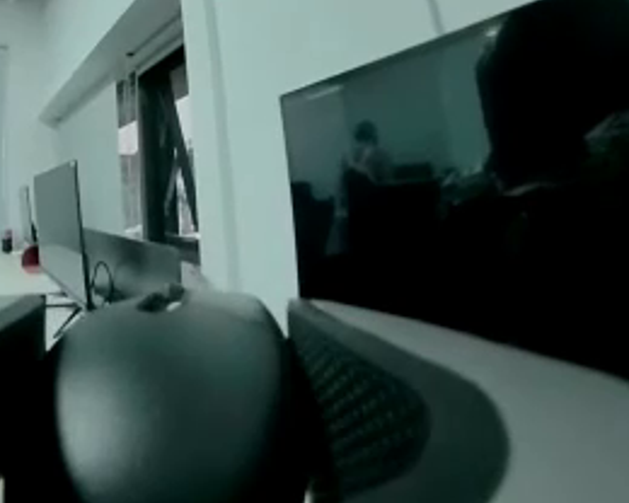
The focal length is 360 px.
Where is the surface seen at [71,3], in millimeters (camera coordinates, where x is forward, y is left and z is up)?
(1358, 1277, 1319)

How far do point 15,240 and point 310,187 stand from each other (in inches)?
103.77

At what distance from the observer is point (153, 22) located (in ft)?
3.463

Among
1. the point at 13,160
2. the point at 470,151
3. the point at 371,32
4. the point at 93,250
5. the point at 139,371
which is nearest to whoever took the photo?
the point at 139,371

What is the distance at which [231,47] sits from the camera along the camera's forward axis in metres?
0.683

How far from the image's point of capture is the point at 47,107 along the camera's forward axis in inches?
71.02

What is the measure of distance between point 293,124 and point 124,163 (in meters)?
1.435

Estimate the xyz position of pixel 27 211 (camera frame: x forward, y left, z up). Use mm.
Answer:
(1660, 1589, 125)

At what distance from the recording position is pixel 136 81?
1.319 meters

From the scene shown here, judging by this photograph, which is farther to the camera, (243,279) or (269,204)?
(243,279)

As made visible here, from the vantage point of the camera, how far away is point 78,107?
1.776m

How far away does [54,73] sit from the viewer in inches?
65.03

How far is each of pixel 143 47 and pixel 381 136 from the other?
137.1 cm

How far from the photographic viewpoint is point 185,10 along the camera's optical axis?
0.716 meters

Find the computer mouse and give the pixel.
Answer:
[156,480]

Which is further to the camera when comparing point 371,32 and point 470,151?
point 371,32

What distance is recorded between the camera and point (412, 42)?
0.467m

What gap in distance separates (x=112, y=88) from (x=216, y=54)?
1.102 meters
